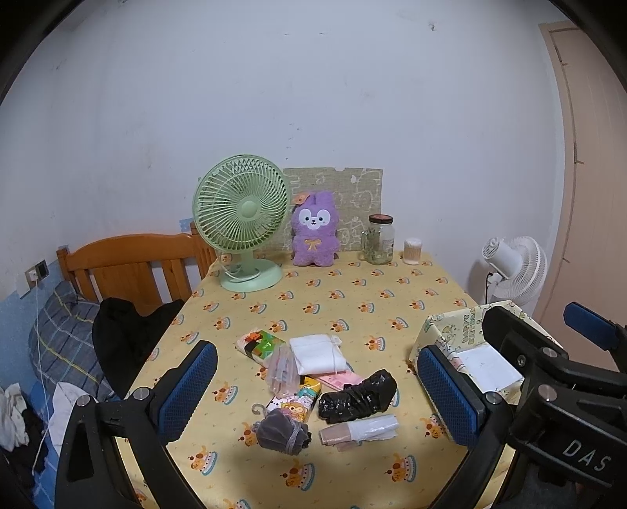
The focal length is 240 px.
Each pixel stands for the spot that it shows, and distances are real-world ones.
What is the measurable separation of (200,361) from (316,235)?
609 mm

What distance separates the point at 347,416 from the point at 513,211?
3.534 ft

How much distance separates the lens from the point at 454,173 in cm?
71.4

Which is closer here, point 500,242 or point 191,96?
point 191,96

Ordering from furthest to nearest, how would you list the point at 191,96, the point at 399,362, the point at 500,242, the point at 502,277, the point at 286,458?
1. the point at 502,277
2. the point at 500,242
3. the point at 191,96
4. the point at 399,362
5. the point at 286,458

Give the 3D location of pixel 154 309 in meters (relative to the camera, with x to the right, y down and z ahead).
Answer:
(-0.693, 0.152, 0.857)

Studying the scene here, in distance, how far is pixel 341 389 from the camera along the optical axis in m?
0.315

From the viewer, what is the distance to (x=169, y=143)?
61.5cm

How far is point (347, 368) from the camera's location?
1.072ft

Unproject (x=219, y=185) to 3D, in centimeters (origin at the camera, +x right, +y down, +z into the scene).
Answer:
(-19.3, -17.7, 43.0)

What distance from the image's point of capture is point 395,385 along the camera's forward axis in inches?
11.16

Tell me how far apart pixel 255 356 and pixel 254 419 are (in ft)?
0.358

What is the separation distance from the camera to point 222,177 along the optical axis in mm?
427

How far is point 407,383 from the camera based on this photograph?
320mm

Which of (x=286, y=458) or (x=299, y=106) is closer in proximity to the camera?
(x=286, y=458)

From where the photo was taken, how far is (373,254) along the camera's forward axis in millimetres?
714

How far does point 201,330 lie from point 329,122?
0.671m

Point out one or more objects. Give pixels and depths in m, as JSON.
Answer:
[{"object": "black bag", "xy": [357, 396], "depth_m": 0.275}]
